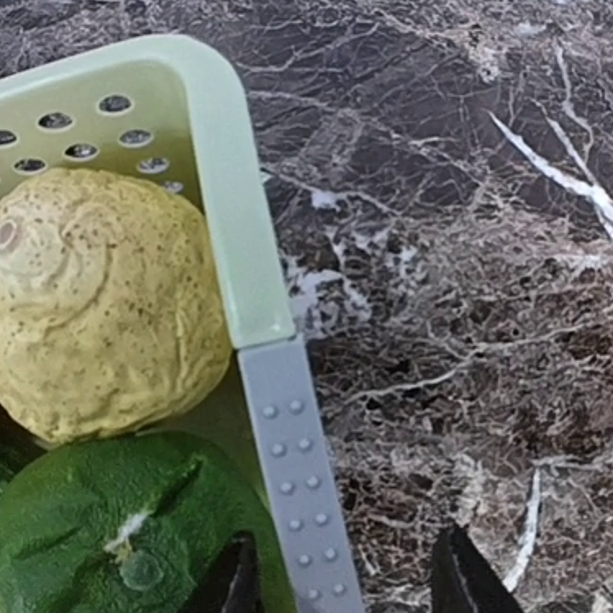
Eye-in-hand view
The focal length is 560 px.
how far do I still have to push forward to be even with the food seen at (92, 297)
0.02 metres
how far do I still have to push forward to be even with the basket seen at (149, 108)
0.06 metres
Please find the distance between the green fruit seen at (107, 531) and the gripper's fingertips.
0.05 metres
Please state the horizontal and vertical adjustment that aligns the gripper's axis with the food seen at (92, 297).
0.05 metres to the left, 0.04 metres up
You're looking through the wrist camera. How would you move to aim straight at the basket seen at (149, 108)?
0.04 metres to the left, 0.07 metres up
